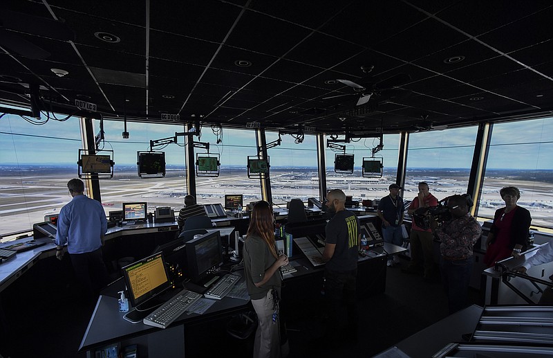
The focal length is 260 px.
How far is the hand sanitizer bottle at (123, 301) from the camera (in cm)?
214.8
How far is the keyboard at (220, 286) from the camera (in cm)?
252.8
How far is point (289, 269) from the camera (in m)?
2.979
